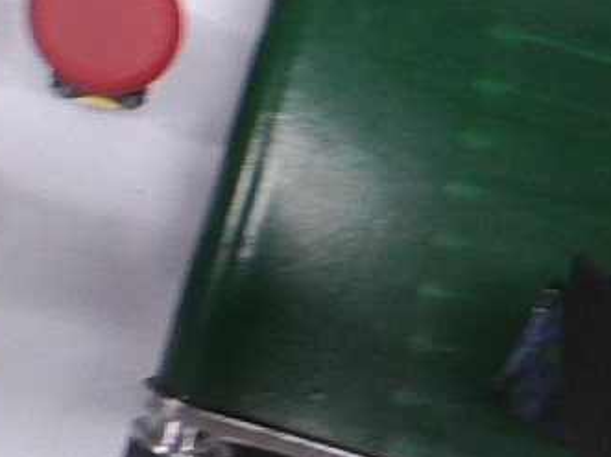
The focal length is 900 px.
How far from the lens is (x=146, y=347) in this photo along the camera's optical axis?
300mm

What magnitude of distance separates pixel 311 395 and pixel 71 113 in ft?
0.40

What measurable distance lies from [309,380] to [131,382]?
0.273 ft

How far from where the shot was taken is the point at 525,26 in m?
0.24

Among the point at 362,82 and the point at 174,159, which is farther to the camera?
the point at 174,159

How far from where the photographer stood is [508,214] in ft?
0.82

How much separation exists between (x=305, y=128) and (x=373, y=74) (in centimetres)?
2.3

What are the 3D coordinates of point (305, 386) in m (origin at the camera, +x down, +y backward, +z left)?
(0.041, -0.241, 0.000)

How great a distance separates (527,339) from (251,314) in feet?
0.25

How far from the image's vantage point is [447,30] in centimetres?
24.1

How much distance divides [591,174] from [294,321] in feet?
0.30

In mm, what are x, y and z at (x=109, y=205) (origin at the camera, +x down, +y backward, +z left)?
(-7, -293, 64)

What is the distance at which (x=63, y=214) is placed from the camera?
0.29 meters

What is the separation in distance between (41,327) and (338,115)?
0.12 m

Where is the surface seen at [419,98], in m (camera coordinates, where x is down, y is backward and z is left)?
(-0.035, -0.241, -0.031)

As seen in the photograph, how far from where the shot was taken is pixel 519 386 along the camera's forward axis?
25.5cm

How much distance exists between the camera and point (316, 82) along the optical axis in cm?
23.4

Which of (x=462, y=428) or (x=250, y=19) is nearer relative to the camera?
(x=462, y=428)

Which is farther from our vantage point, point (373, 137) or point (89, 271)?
point (89, 271)

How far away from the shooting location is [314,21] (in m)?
0.23

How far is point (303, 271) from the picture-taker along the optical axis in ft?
0.78
